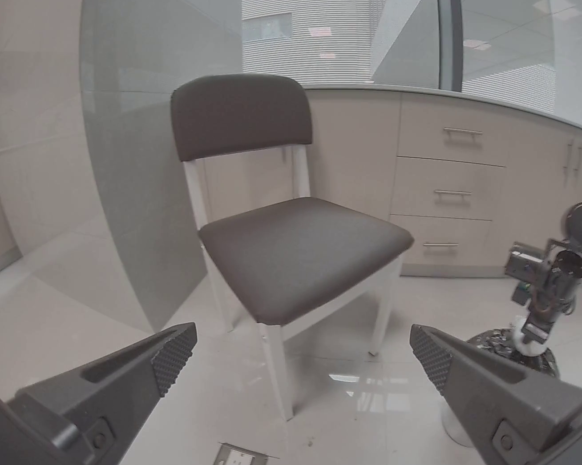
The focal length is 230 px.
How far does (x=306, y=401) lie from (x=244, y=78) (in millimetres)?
874

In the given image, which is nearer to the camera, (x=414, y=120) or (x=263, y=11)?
(x=414, y=120)

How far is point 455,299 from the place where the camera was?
837 millimetres

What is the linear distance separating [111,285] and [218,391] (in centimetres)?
48.9

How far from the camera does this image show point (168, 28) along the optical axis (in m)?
0.566

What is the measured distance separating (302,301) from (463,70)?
136.0cm

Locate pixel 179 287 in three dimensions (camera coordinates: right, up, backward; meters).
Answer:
(-0.454, -0.229, -0.876)

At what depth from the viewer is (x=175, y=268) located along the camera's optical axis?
0.849 m

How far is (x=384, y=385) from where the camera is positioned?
0.577m

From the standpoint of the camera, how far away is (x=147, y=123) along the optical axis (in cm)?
61.2

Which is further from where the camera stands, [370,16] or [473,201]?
[370,16]

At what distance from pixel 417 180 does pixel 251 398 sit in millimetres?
887

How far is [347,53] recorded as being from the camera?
3.339 feet

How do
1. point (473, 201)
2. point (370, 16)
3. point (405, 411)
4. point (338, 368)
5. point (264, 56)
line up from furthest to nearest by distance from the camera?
point (264, 56) → point (370, 16) → point (473, 201) → point (338, 368) → point (405, 411)

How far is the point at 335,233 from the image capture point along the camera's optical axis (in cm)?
47.2

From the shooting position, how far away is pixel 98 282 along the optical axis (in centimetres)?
68.7

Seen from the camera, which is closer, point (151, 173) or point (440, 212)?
point (151, 173)

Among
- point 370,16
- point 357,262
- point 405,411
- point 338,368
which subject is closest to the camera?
point 357,262

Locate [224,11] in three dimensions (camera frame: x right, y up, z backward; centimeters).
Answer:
(-35.2, 112.8, -85.0)

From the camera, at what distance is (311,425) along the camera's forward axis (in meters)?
0.494

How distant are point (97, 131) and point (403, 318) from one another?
1.141m

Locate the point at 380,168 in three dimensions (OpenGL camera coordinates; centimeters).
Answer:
(31.8, 22.7, -76.7)

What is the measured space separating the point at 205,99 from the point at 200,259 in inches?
29.68
